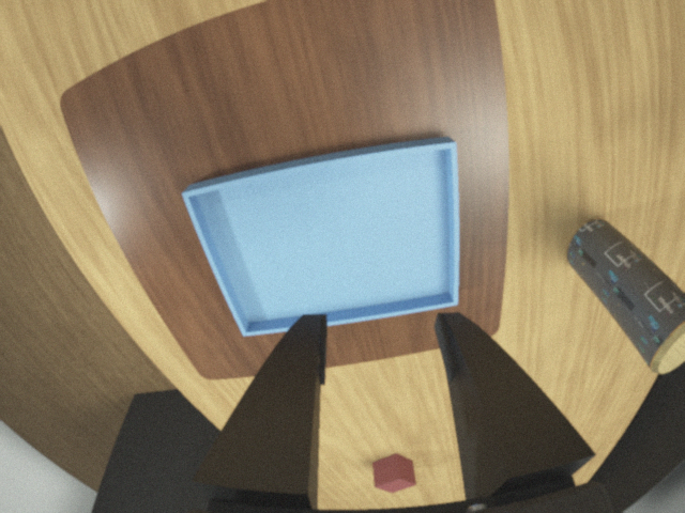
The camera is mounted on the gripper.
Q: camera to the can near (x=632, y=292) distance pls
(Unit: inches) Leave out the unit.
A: 7
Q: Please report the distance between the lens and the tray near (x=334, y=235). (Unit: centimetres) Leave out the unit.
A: 25
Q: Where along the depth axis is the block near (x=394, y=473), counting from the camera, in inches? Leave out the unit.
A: 16
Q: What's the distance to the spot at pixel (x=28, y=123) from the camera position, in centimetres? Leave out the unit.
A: 19
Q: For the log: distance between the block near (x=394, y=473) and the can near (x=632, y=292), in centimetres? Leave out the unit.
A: 38
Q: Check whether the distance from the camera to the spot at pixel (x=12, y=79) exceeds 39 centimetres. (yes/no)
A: no
